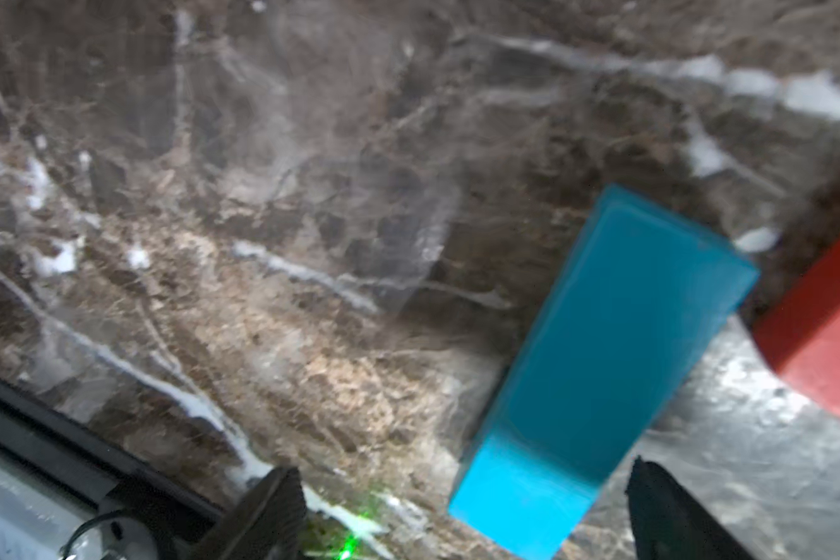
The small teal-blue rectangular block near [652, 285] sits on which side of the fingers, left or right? right
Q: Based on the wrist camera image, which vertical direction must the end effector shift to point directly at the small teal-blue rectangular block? up
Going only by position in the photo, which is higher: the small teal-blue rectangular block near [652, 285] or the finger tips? the small teal-blue rectangular block near [652, 285]
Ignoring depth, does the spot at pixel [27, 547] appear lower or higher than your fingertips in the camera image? lower
